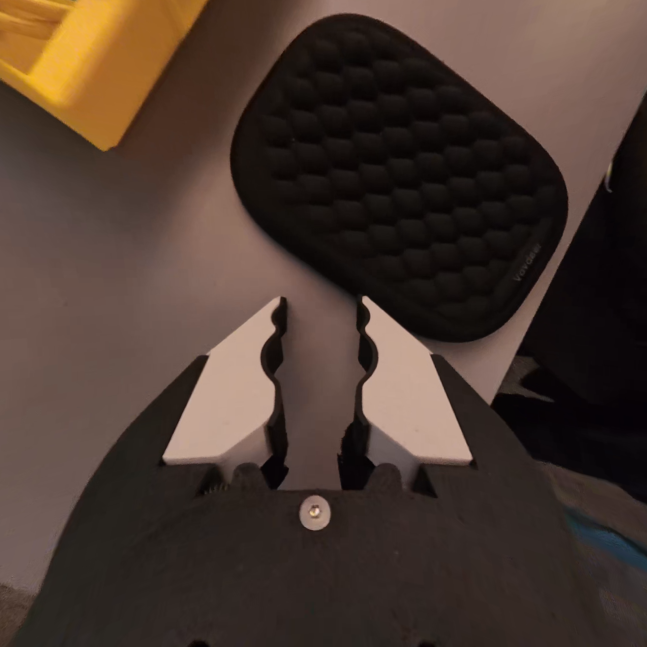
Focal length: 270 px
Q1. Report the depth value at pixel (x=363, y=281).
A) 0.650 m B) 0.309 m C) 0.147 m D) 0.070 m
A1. C

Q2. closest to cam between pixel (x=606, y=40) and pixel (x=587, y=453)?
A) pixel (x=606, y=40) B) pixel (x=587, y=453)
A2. A

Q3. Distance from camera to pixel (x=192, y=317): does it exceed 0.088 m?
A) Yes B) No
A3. A

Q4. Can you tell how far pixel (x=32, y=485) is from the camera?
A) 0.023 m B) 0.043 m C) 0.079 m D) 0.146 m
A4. D

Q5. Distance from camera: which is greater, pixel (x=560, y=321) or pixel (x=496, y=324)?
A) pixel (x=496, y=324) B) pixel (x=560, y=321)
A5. B

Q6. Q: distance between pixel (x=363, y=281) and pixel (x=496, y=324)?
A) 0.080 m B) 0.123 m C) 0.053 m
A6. A

